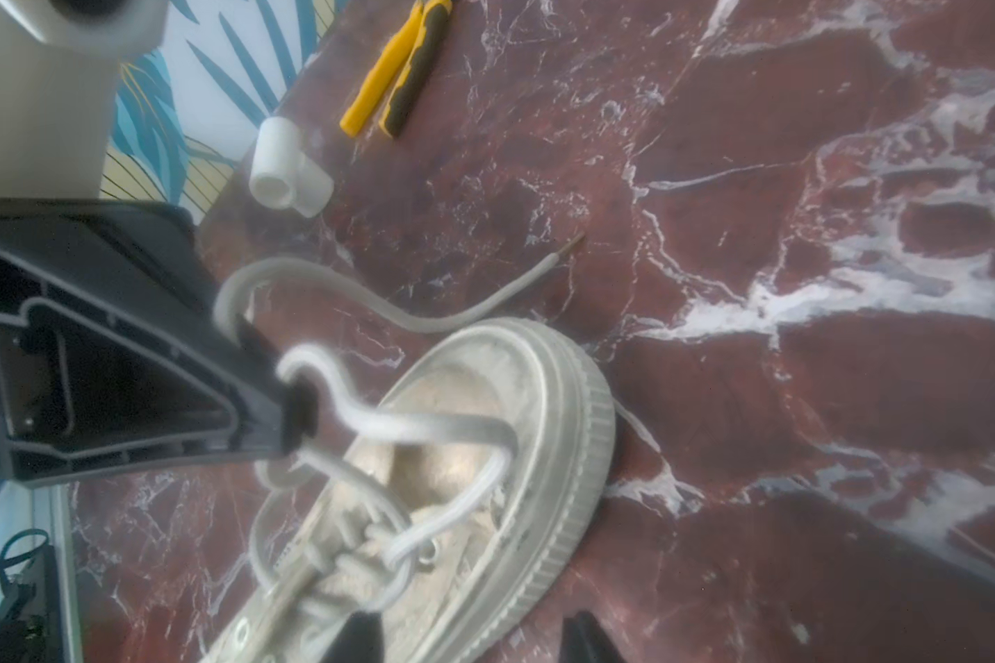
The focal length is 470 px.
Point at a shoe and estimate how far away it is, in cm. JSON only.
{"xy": [448, 519], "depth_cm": 15.3}
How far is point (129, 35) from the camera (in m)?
0.11
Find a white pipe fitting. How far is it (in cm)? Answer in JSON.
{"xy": [286, 184], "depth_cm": 35.4}
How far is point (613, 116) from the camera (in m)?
0.25
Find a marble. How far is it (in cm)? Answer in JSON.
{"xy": [833, 149], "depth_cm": 18.2}
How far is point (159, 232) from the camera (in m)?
0.14
